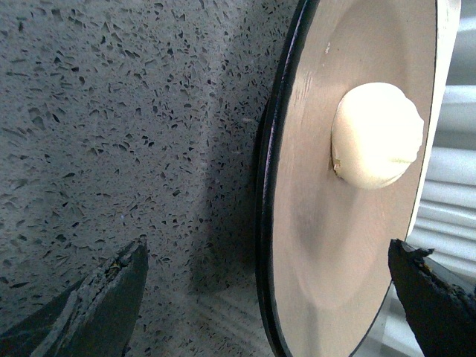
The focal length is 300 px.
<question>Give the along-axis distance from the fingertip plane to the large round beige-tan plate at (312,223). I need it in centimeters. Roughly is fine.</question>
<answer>I'd say 5 cm.</answer>
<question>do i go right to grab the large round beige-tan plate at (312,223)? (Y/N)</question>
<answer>Y.</answer>
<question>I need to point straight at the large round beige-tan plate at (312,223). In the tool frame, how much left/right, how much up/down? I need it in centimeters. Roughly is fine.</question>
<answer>It's 3 cm to the right and 3 cm down in the gripper's frame.</answer>
